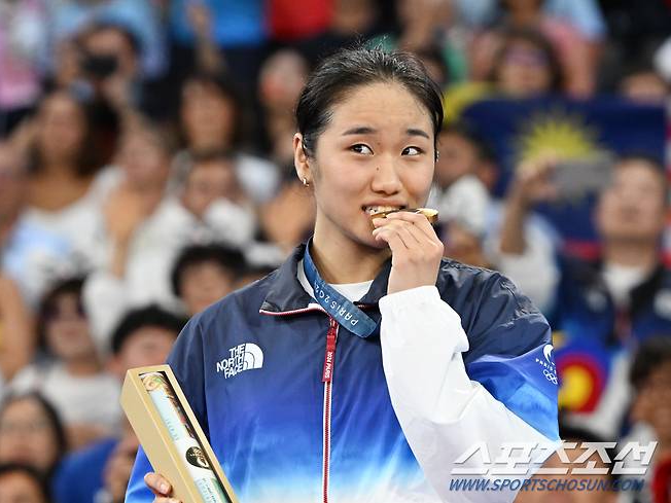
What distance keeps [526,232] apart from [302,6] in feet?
14.4

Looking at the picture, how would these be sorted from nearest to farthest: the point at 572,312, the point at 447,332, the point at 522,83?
the point at 447,332 → the point at 572,312 → the point at 522,83

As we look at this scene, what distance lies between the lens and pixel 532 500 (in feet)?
31.1

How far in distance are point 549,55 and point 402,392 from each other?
9.28m

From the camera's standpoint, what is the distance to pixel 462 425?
16.3 ft

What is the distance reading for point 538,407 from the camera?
5.23 meters

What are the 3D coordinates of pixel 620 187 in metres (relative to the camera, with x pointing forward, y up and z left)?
(12.60, 0.31, -1.36)

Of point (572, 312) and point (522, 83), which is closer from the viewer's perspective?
point (572, 312)

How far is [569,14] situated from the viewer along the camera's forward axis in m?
15.7

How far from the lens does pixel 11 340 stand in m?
13.7

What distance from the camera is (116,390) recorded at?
43.0 ft

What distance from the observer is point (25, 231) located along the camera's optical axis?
14663 millimetres

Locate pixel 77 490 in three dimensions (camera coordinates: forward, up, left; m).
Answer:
(11.92, -1.08, 1.17)

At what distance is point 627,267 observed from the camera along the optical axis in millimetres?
12383

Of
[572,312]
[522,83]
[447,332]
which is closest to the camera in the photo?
[447,332]

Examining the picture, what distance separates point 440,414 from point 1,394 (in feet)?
27.9

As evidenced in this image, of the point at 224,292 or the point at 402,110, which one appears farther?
the point at 224,292

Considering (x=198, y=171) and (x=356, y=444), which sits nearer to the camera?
(x=356, y=444)

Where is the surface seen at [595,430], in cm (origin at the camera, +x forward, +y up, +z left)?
(1095, -74, -108)

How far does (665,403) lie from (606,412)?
72cm

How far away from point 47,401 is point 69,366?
93 centimetres

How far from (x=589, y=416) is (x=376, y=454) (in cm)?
622

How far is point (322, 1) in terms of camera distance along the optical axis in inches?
643
